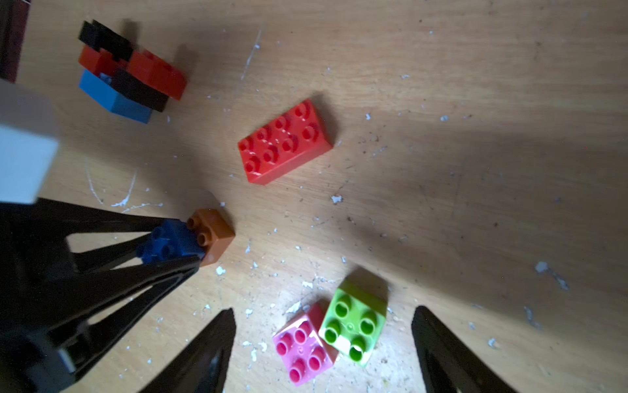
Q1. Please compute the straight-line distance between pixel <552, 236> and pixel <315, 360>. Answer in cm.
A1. 14.6 centimetres

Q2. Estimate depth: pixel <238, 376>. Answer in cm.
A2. 17.5 centimetres

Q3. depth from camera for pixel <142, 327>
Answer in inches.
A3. 8.5 inches

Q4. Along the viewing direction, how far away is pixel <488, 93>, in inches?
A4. 5.1 inches

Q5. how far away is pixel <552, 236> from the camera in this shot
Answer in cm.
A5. 11.6 centimetres

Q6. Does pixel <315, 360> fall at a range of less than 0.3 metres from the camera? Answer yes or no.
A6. Yes

